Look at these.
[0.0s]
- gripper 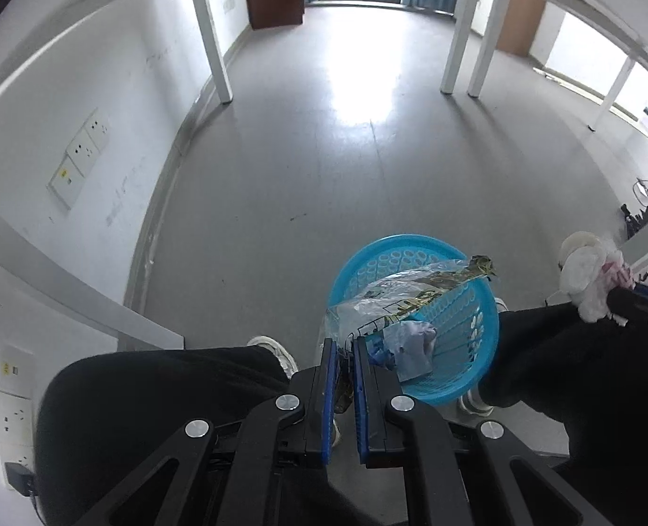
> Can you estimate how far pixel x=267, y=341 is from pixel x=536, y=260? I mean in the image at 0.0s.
Approx. 31.5 inches
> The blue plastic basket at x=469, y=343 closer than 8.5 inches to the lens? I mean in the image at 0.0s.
No
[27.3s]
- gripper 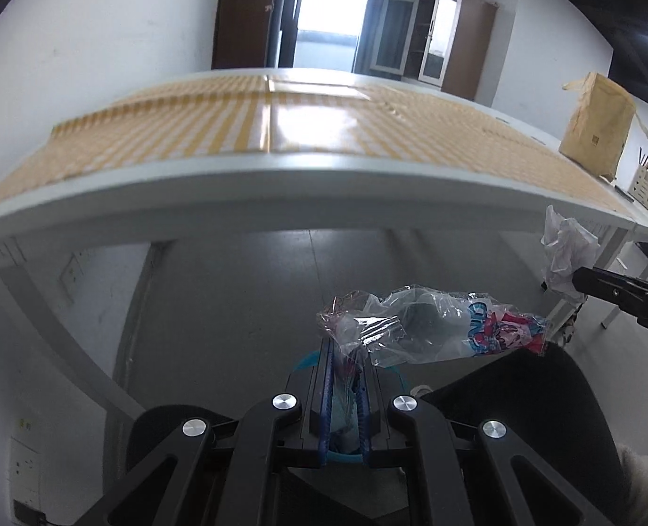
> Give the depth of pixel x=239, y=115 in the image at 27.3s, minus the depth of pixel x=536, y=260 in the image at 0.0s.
-16.3 inches
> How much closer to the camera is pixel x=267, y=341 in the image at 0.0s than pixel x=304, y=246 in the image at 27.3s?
28.7 inches
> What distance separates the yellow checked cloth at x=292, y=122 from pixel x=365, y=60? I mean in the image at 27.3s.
Approx. 139.9 inches
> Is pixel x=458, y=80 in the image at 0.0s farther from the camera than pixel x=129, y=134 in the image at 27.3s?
Yes
